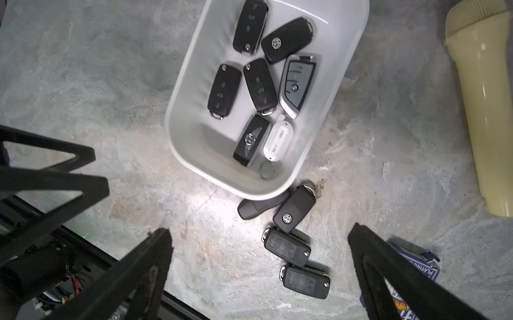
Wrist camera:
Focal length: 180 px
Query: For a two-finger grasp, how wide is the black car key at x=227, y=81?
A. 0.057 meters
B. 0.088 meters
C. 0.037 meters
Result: C
